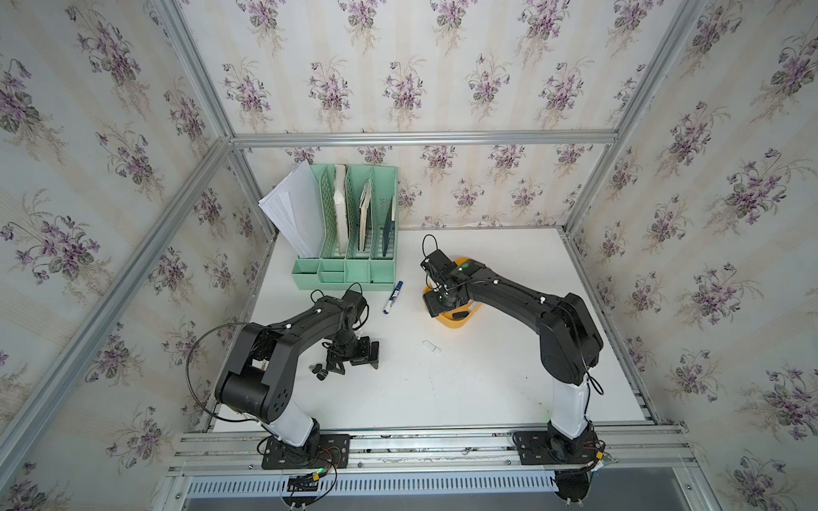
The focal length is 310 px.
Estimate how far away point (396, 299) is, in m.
1.025
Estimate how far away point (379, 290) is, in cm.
104.0
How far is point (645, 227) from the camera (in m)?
0.899
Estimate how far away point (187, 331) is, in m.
0.805
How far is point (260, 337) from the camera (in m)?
0.495
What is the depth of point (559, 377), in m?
0.529
